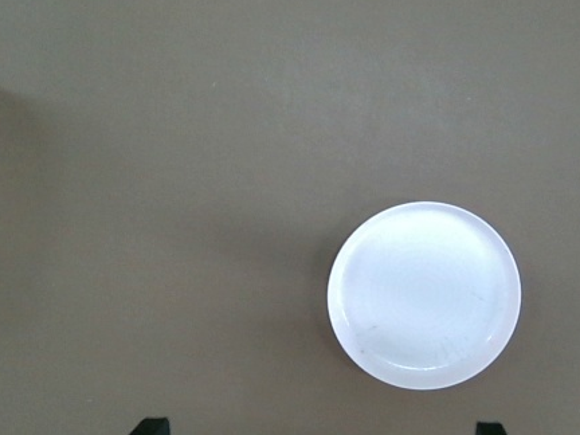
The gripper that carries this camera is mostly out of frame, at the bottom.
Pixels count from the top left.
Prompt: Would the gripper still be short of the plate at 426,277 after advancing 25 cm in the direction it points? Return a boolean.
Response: True

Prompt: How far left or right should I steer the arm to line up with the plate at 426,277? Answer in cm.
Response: 7.7 cm right.

